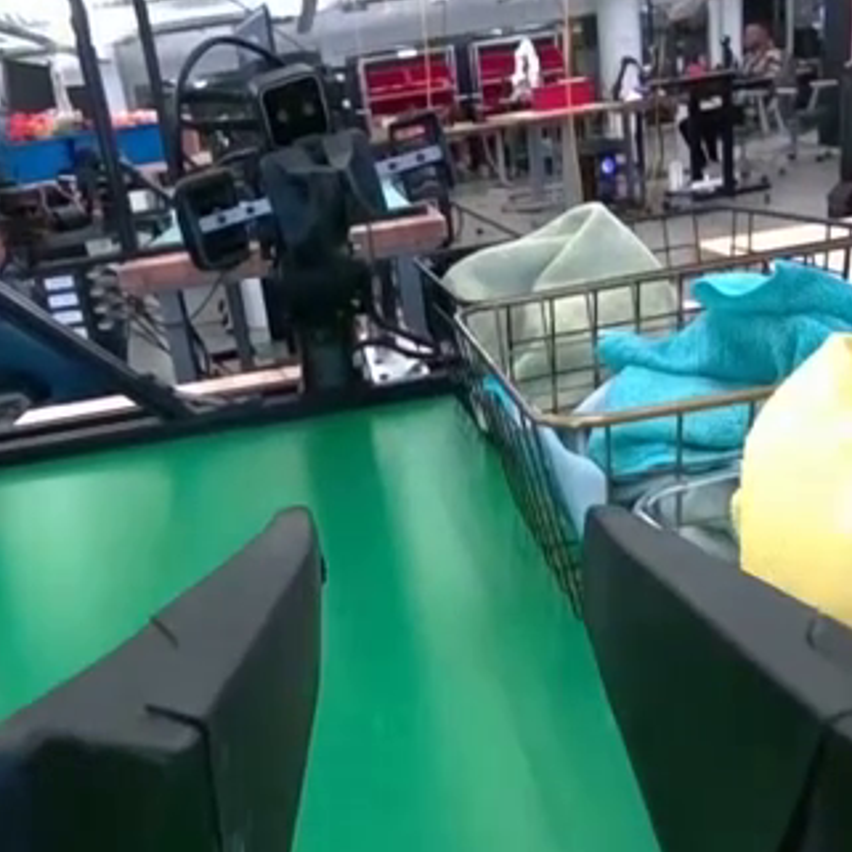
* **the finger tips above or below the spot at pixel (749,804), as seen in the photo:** above
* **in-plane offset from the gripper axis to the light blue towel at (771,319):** right: 19 cm, down: 5 cm
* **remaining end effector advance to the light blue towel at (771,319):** 33 cm
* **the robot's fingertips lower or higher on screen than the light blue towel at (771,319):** lower
